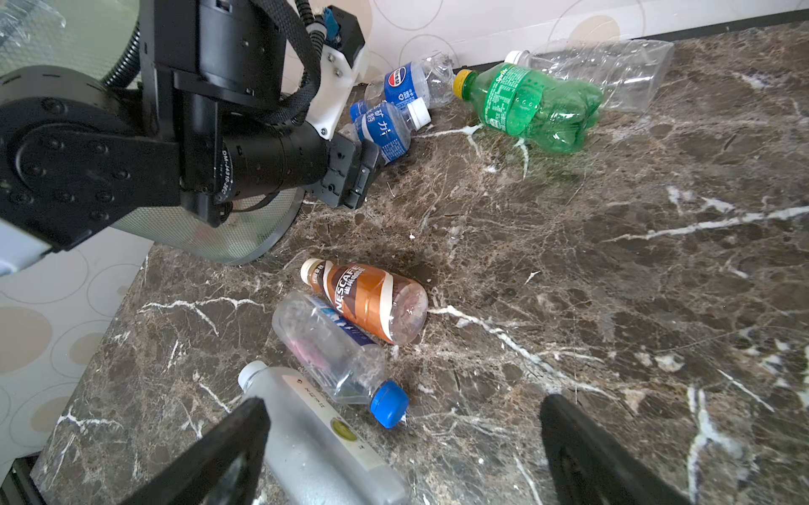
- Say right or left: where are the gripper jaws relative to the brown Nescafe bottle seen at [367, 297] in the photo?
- right
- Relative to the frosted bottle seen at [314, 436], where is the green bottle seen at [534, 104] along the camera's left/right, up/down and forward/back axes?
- right: 20.3 cm, up: 28.4 cm, forward: 3.1 cm
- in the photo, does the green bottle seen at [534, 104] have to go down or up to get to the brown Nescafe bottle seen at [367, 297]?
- down
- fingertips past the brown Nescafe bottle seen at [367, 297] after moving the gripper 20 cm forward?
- yes
